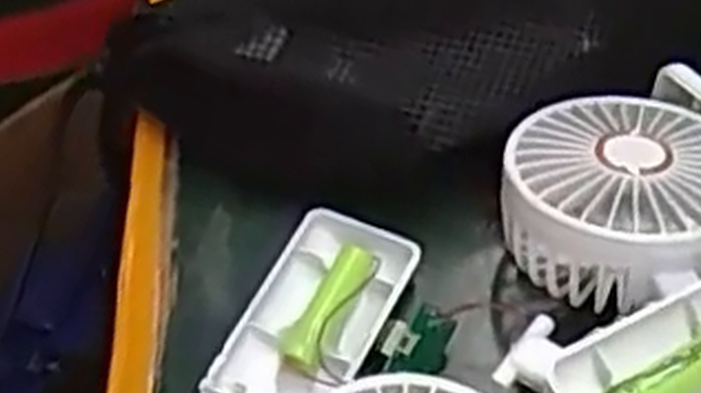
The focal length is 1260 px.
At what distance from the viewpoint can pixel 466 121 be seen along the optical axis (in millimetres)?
445

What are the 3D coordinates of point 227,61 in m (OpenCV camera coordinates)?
(-0.045, -0.050, 0.468)

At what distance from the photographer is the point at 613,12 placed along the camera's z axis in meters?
0.47

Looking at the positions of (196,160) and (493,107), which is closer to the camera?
(493,107)

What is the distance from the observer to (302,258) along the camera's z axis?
456mm

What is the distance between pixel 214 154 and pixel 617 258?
0.567 feet

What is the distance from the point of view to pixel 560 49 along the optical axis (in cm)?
45.7

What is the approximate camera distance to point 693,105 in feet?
1.48

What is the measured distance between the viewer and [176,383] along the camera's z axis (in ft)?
1.45

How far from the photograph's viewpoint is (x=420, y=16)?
1.511 feet

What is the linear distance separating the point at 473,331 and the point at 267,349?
0.239 ft

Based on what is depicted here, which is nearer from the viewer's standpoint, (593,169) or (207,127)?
(593,169)

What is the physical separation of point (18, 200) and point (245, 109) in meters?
0.73

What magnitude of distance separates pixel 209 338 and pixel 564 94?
153 mm

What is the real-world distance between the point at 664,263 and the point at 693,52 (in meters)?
0.11

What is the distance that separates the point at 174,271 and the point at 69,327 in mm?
725

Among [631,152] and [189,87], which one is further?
[189,87]

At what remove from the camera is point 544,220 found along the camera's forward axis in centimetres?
40.8

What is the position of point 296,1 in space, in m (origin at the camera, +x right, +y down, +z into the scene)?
(-0.020, -0.074, 0.478)

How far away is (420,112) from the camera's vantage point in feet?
1.46

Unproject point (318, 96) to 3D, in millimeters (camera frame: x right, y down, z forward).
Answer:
(-12, -36, 458)
